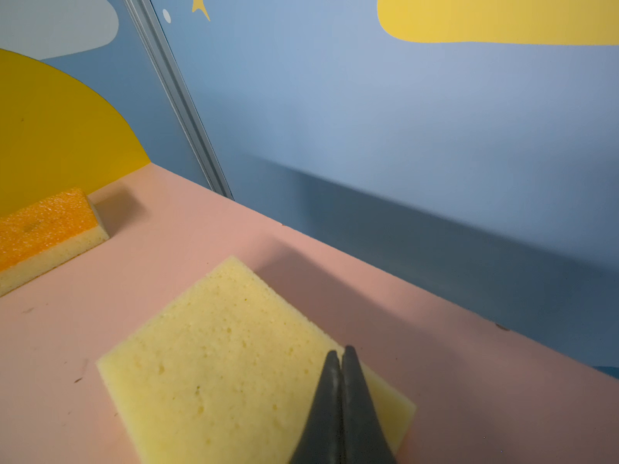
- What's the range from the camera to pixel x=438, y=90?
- 24.8 centimeters
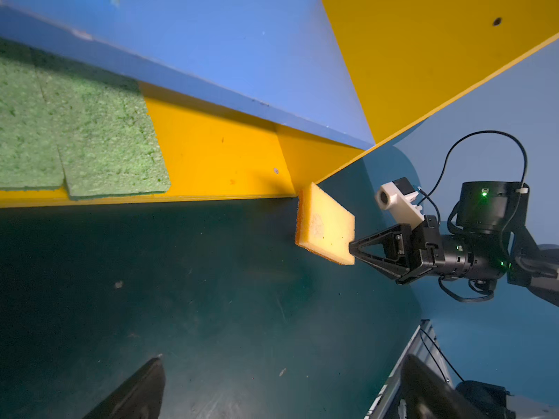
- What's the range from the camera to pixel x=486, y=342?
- 55.2 centimeters
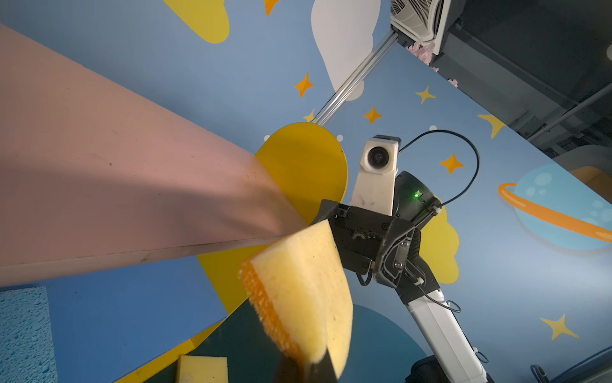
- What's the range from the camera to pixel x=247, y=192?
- 28.5 centimeters
